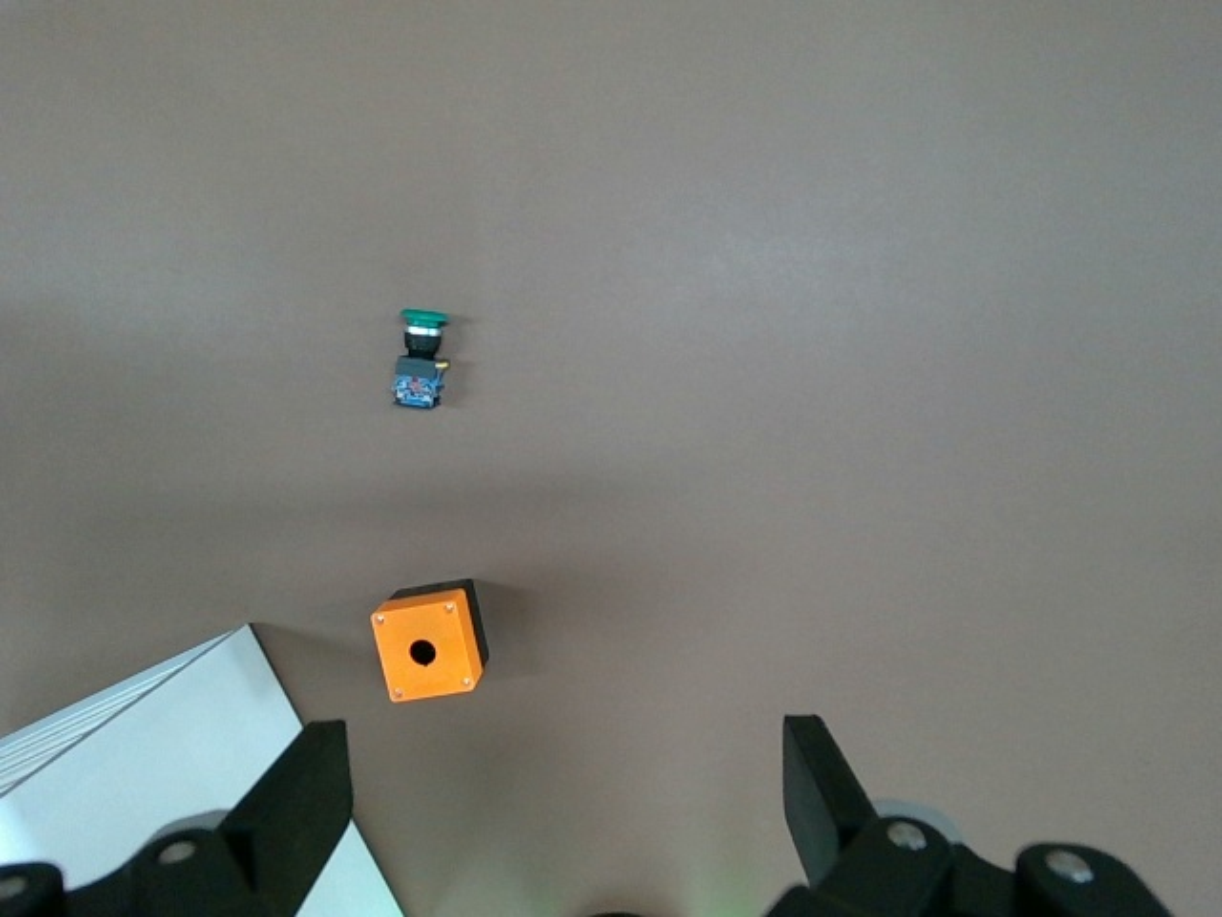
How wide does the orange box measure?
Somewhere near 8.6 centimeters.
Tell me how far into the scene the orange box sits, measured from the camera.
The camera is 59.6 centimeters from the orange box.
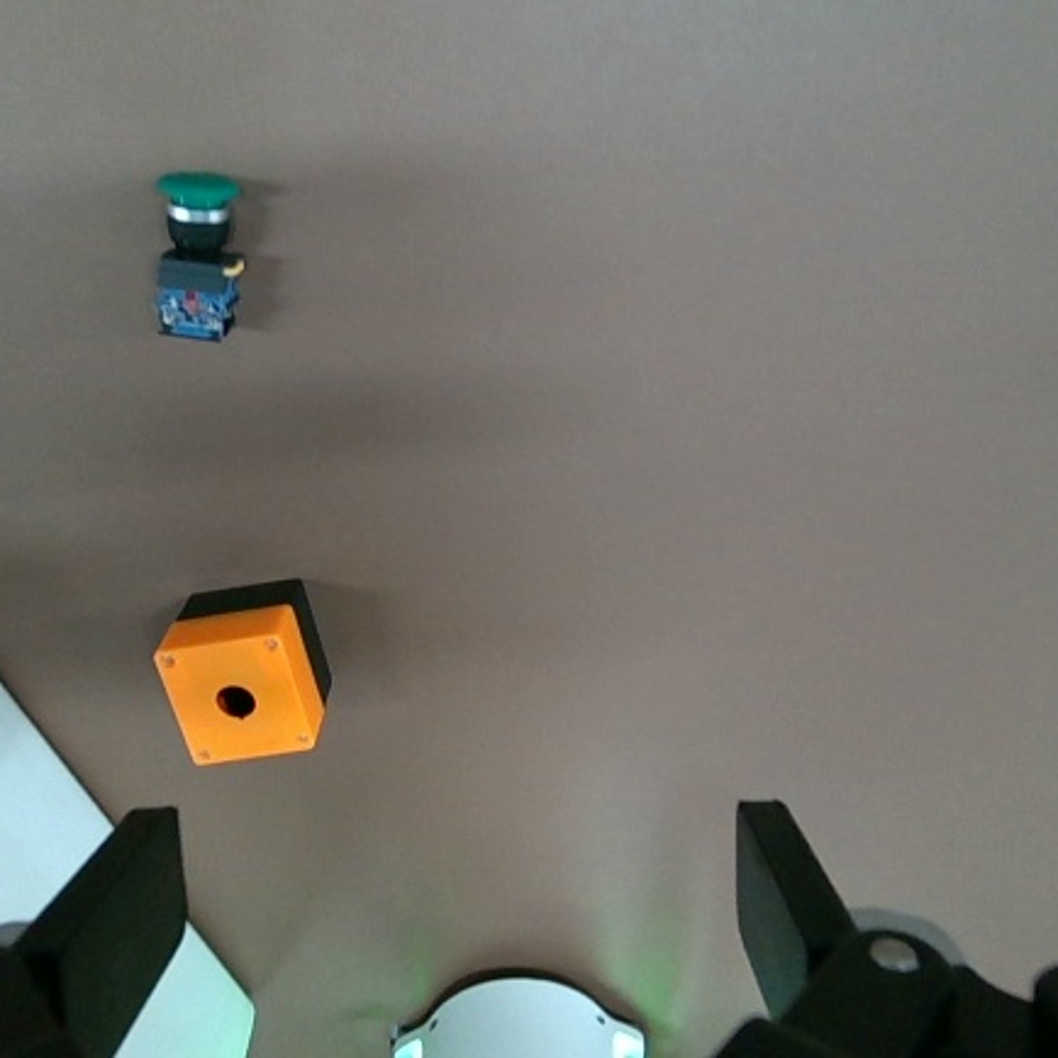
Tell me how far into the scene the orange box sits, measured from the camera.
The camera is 51.4 centimeters from the orange box.
